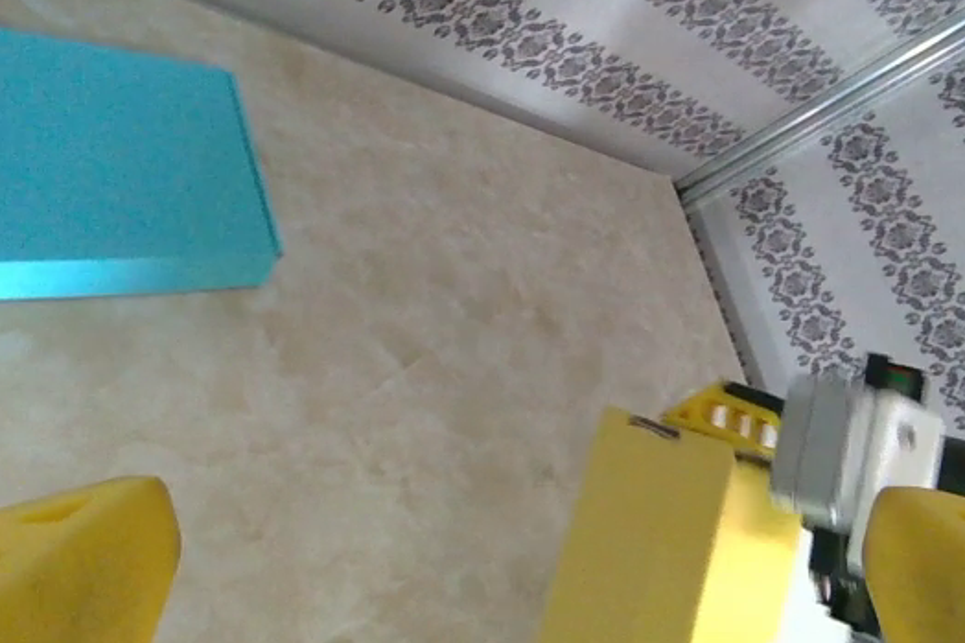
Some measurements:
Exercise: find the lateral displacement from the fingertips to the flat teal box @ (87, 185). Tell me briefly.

It's 21.3 cm left.

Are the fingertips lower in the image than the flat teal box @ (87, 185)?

Yes.

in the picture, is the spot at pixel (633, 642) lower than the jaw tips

Yes.

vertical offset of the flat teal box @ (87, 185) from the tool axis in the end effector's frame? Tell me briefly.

It's 5.2 cm down in the gripper's frame.

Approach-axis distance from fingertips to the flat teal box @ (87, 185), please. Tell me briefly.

I'd say 26.2 cm.

